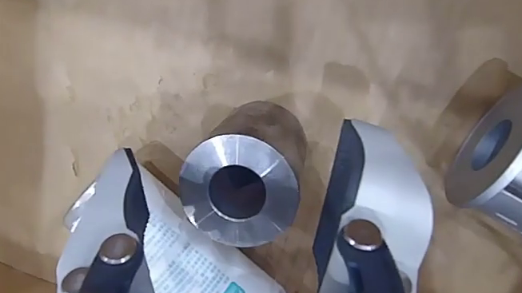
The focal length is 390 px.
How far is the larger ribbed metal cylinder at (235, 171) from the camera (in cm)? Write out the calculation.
Real size ~ 3.7 cm
Opposite edges: (183, 164), (299, 180)
Size in the image = sqrt((299 - 183)**2 + (180 - 164)**2) = 117 px
Depth = focal length * real size / size in the image = 390 * 3.7 / 117 = 12.3 cm
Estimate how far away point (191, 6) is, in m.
0.156
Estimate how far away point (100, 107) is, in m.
0.178
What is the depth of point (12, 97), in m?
0.185
